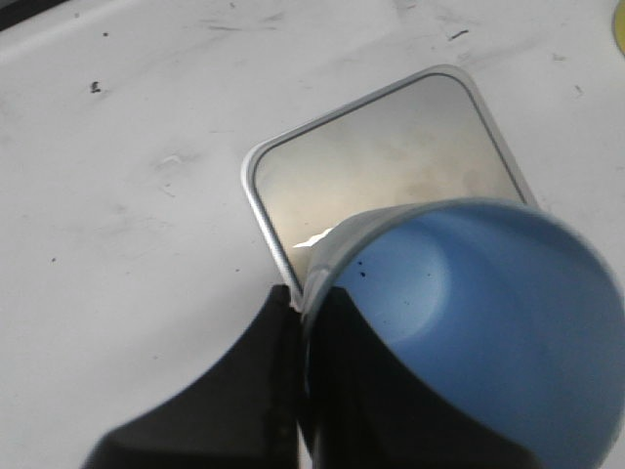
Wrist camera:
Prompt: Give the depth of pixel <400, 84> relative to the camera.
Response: 27.3 centimeters.

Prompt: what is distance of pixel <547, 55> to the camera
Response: 32.1 centimeters.

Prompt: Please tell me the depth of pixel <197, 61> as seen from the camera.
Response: 31.2 centimeters.

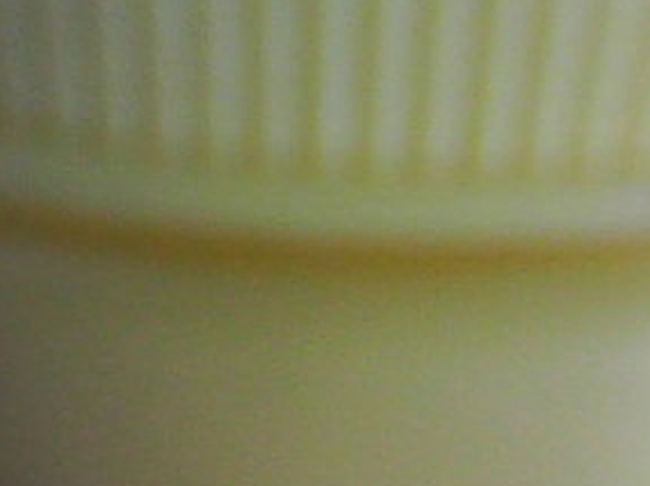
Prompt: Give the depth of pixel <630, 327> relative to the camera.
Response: 4.5 centimeters.

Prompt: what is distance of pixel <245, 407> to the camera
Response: 4.1 centimeters.

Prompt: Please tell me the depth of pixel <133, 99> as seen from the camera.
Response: 4.4 centimeters.

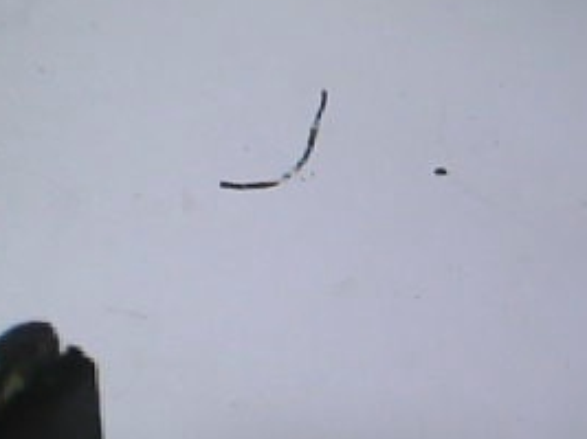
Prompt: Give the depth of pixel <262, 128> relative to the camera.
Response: 28.5 centimeters.

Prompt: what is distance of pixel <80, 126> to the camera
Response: 28.5 centimeters.

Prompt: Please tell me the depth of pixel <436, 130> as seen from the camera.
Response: 28.4 centimeters.

